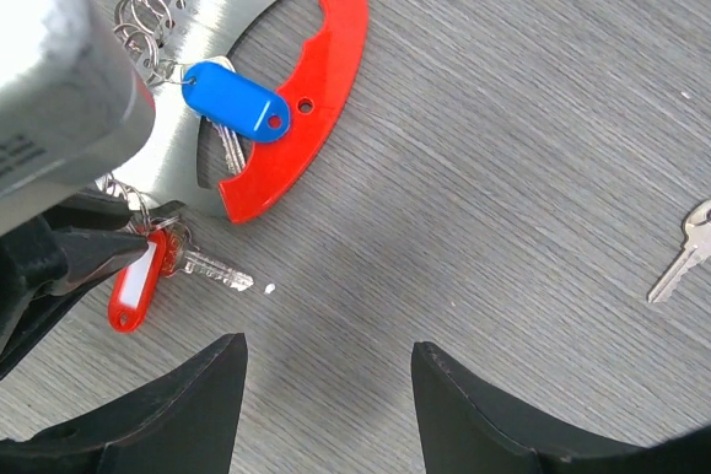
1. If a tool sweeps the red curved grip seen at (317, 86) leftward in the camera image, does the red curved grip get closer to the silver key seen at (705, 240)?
no
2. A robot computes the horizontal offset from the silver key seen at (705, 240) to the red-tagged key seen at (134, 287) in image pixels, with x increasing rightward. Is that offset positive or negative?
negative
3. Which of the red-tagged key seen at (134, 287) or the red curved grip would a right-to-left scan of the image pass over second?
the red-tagged key
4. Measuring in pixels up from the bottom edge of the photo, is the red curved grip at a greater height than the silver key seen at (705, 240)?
yes
